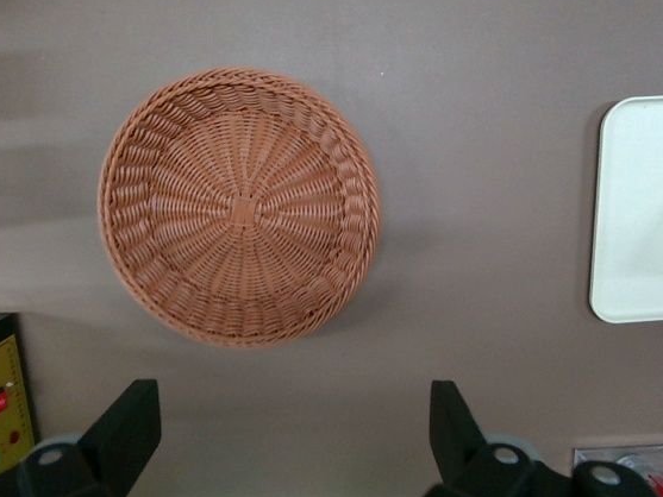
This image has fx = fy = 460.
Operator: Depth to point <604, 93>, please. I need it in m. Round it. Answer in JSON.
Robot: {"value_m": 0.51}
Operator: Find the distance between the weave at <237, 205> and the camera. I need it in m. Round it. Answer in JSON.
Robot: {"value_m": 0.52}
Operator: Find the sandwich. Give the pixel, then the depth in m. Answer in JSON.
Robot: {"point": null, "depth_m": null}
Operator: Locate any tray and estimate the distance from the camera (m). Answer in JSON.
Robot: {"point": [650, 222], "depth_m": 0.54}
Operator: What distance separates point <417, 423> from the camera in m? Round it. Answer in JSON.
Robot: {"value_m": 0.60}
